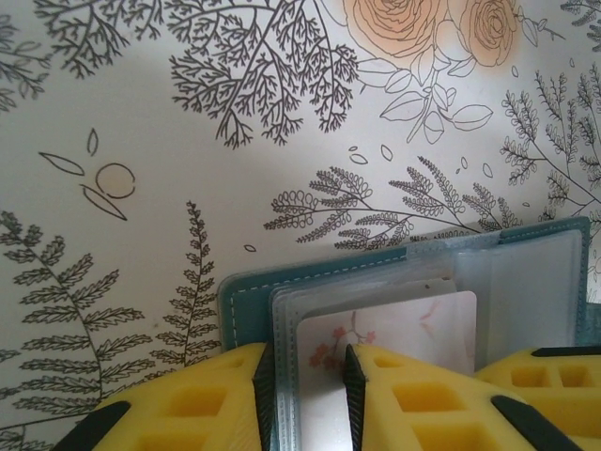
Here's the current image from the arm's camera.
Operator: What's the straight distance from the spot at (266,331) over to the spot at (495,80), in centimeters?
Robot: Around 11.3 centimeters, point to point.
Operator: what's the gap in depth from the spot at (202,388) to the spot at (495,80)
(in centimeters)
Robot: 5.6 centimeters.
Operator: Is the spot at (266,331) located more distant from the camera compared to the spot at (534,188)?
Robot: No.
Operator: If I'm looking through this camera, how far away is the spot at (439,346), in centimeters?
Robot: Roughly 10.6 centimeters.
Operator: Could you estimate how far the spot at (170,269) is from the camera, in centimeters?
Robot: Close to 8.3 centimeters.
